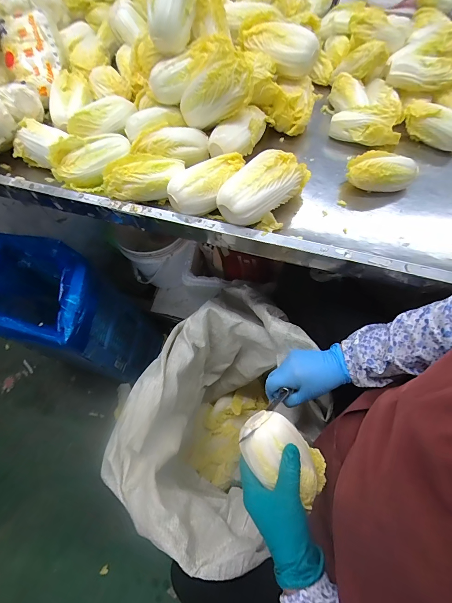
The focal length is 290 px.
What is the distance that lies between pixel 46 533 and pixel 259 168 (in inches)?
47.76

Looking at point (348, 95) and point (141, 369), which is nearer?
point (348, 95)

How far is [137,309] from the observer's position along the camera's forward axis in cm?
107.4

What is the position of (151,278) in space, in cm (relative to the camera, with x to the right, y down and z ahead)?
(-28.4, -8.7, 112.3)

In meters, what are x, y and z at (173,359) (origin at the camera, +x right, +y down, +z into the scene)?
(-0.113, 0.126, 0.634)

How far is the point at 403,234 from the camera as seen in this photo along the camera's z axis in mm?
469

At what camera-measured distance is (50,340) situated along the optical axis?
2.187 feet

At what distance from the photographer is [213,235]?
0.48 m

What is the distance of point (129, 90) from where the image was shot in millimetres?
609

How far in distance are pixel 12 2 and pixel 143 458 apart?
99.2 centimetres

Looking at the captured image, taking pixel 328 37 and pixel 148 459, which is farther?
pixel 328 37

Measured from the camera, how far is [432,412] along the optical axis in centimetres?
22.9

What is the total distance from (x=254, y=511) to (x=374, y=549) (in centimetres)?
15.6

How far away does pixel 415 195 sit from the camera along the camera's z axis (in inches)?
19.79

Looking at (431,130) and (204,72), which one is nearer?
(204,72)

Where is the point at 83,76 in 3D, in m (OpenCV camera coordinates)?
(-0.301, -0.473, 0.619)

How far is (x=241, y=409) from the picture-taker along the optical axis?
0.87m

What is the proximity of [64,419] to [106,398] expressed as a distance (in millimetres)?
164

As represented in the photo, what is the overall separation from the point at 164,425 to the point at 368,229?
0.53 meters

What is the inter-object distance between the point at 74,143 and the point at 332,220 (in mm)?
475

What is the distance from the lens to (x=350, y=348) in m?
0.43

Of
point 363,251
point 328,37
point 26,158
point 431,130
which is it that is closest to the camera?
point 363,251

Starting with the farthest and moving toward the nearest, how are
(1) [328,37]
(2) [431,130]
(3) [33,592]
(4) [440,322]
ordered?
(3) [33,592] > (1) [328,37] > (2) [431,130] > (4) [440,322]
